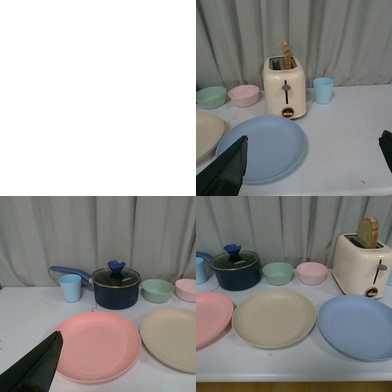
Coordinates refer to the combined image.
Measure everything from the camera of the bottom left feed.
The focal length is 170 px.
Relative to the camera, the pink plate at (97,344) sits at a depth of 436 millimeters.
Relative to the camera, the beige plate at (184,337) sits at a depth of 432 millimeters.
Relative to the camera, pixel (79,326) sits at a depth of 493 millimeters.
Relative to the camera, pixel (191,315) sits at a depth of 493 millimeters.
